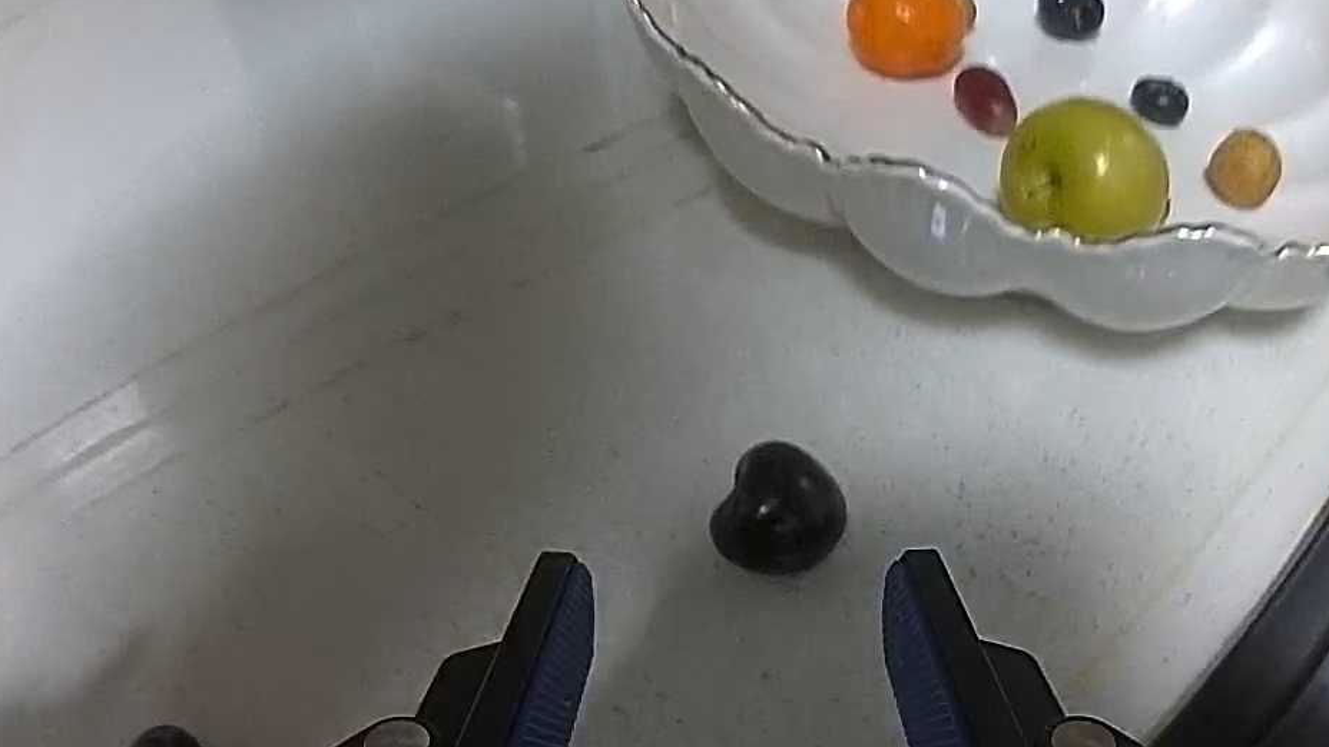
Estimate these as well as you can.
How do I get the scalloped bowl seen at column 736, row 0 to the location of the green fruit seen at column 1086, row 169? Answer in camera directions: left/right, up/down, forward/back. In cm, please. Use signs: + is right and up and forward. (9.2, -8.3, -9.9)
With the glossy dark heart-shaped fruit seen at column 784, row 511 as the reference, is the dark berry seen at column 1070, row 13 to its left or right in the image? right
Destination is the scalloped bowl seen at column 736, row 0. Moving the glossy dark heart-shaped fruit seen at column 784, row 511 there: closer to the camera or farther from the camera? farther
